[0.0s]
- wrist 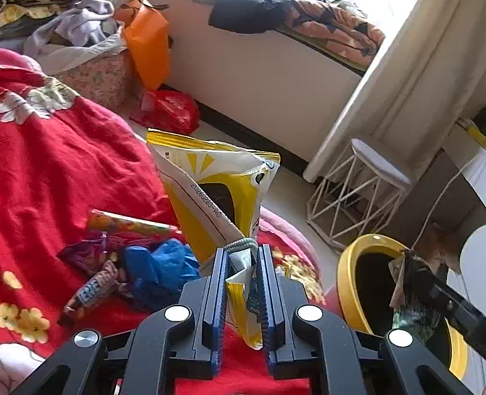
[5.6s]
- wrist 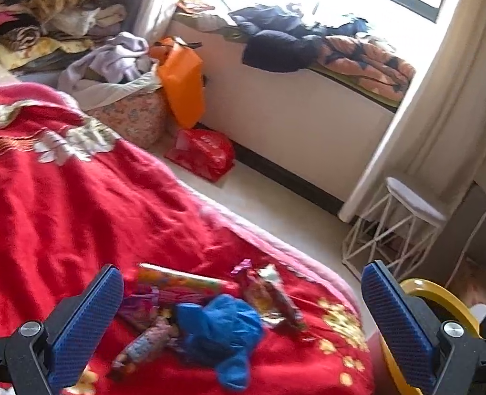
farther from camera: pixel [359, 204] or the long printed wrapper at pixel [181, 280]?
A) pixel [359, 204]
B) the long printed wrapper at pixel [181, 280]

A

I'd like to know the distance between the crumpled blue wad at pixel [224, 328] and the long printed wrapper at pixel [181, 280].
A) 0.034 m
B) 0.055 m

B

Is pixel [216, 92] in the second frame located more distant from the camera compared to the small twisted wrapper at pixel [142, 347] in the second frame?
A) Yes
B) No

A

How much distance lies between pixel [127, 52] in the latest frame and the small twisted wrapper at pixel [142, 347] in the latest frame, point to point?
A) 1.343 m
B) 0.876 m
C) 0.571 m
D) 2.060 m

A

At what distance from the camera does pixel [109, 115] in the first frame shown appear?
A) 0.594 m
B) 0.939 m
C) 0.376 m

C

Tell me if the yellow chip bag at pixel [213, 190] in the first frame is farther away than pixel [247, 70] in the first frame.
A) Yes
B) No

B

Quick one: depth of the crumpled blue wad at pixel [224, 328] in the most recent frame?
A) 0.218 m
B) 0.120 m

A

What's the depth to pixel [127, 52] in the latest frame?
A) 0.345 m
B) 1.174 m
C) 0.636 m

B

